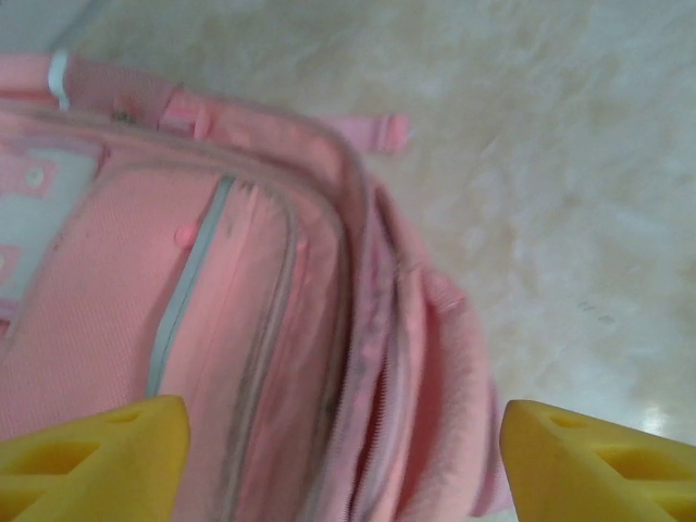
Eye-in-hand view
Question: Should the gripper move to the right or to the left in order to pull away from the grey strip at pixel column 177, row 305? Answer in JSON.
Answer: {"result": "right"}

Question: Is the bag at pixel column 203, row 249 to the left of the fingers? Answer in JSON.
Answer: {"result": true}

